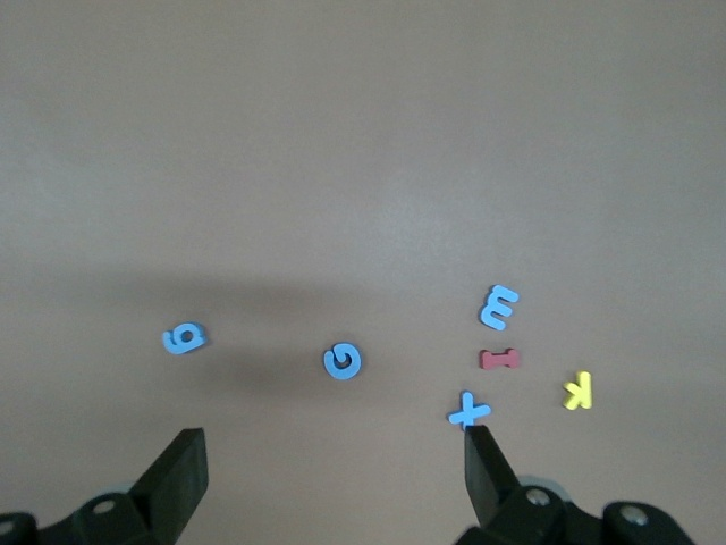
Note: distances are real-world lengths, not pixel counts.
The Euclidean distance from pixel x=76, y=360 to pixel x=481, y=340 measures 0.36 metres.
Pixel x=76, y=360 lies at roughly 0.39 metres from the camera.
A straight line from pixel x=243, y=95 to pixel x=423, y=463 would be 0.36 metres long.
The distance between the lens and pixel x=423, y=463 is 0.40 metres.
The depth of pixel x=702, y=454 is 0.40 metres.
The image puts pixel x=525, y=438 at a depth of 0.40 metres.
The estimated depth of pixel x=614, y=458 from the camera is 0.40 metres.
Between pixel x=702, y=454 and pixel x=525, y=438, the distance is 0.17 metres.
